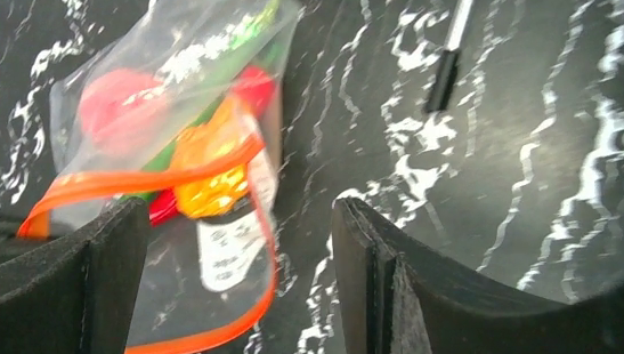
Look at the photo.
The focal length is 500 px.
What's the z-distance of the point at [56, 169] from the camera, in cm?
Depth: 43.5 cm.
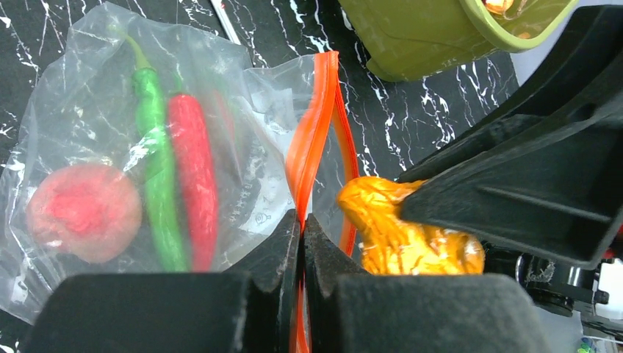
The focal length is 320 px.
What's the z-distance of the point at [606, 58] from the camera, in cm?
Depth: 13.6 cm.
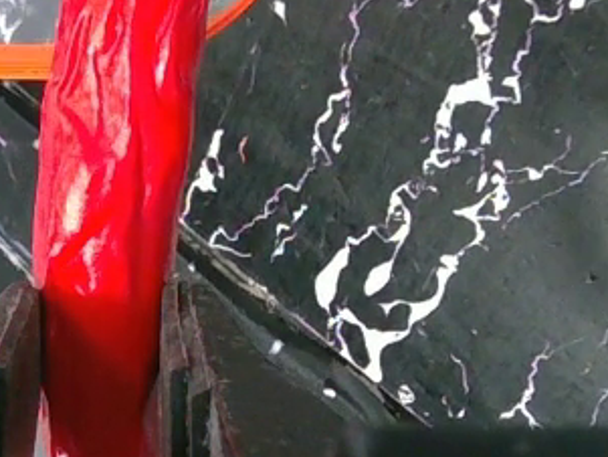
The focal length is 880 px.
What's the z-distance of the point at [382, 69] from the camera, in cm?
Depth: 29.5 cm.
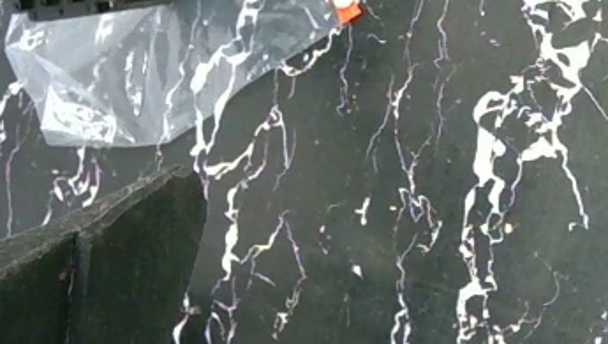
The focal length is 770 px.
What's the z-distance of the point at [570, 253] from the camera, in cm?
Depth: 37.9 cm.
